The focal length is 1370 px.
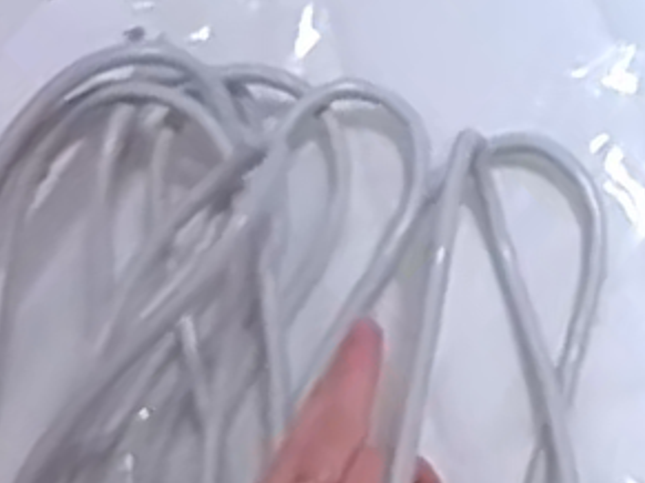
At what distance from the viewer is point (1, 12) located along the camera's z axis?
22.11 inches

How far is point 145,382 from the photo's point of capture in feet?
1.652

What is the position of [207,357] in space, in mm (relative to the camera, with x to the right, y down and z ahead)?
(-41, 43, 510)

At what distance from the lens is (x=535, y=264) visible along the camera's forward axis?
499 millimetres

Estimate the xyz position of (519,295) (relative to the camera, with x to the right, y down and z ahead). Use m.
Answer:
(0.072, 0.020, 0.497)

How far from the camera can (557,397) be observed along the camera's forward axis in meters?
0.486

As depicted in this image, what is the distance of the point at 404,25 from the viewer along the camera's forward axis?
21.60 inches

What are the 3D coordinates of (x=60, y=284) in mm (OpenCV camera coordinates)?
(-98, 17, 540)

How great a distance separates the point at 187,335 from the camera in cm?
50.7

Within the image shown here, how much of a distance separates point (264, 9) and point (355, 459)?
199 millimetres

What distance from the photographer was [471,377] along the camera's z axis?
1.632 ft

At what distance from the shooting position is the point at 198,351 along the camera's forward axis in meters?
0.509

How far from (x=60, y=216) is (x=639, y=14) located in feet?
0.776

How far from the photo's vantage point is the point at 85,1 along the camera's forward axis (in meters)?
0.552

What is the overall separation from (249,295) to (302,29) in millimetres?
115
